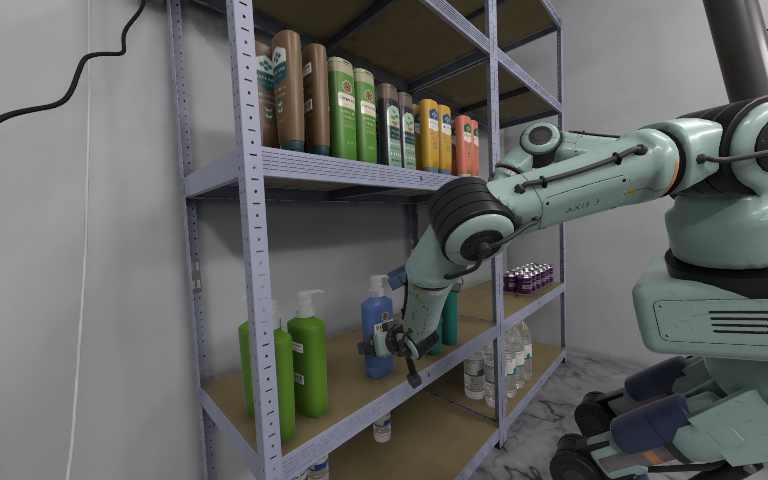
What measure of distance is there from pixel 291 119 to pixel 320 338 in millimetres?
428

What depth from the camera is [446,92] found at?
1.470 meters

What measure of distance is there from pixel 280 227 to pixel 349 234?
0.281m

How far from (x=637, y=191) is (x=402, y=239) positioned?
1048mm

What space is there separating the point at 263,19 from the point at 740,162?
1094mm

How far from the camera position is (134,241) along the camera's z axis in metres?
0.702

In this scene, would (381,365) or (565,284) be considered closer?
(381,365)

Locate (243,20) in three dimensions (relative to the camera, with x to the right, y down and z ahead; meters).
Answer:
(-0.217, -0.340, 0.466)

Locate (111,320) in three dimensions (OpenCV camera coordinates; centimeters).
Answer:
(-61.0, 18.0, 67.4)

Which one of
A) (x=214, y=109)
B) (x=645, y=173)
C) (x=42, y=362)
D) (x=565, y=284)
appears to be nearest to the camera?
(x=645, y=173)

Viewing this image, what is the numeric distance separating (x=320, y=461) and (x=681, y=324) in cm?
94.8

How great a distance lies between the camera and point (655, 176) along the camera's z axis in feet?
1.109

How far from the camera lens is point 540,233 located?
2038mm

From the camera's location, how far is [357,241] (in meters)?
1.187

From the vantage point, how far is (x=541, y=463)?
1.072 metres

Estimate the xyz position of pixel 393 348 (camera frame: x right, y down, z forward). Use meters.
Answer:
(0.020, 0.225, 0.624)

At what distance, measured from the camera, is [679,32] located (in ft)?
4.979

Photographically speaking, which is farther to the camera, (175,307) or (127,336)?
(175,307)

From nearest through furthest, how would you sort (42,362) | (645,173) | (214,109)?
(645,173), (42,362), (214,109)

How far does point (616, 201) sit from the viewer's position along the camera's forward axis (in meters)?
0.360

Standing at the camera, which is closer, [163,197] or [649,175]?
[649,175]

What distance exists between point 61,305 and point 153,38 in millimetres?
638

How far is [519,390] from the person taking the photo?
1.383m
